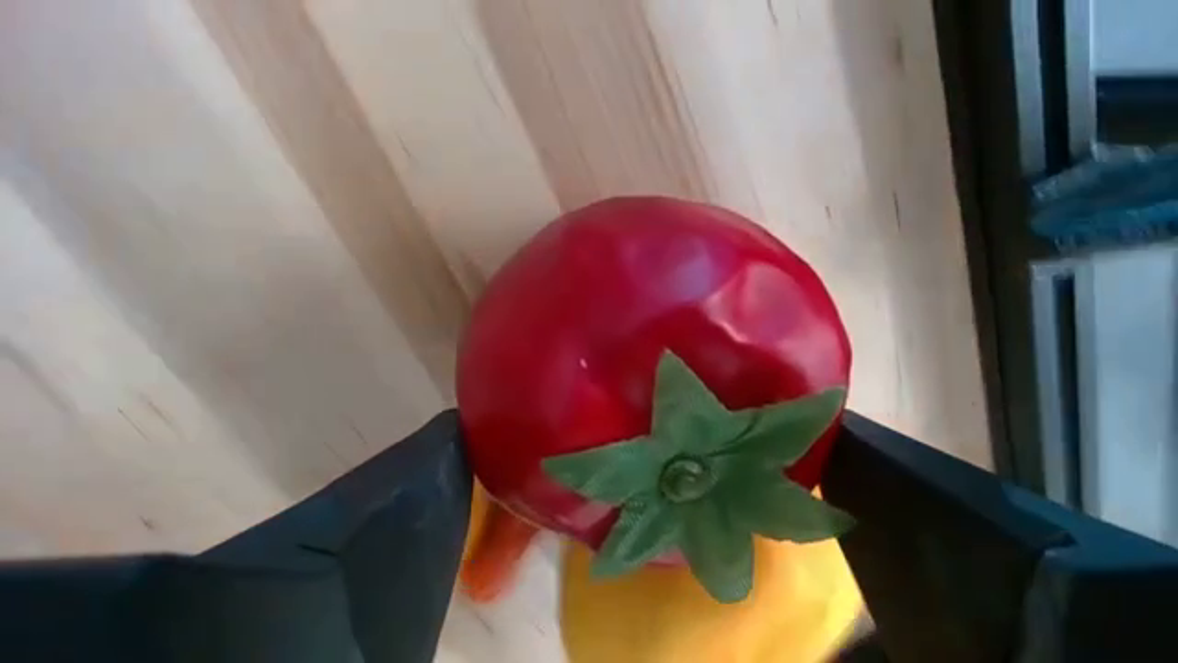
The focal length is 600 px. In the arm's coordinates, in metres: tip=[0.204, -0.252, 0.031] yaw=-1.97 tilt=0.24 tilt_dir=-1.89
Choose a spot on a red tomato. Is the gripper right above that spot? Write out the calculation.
Red tomato: at (656, 376)
Where the gripper would land: (656, 433)
Offset right in the image ≈ -0.008 m
Offset up in the image ≈ 0.022 m
Image right, in the arm's axes = (cos(yaw), sin(yaw)) = (cos(-1.97), sin(-1.97)) = (-0.389, -0.921)
Image up, in the arm's axes = (-sin(yaw), cos(yaw)) = (0.921, -0.389)
Move = offset right × image right + offset up × image up = -0.008 × (-0.389, -0.921) + 0.022 × (0.921, -0.389) = (0.023, -0.001) m
Goal = tip + move = (0.204, -0.252) + (0.023, -0.001) = (0.227, -0.253) m
Distance to move = √(0.023² + (-0.001)²) = 0.023 m
Lined up (within 0.02 m)? 0.023 ≥ 0.02, so no
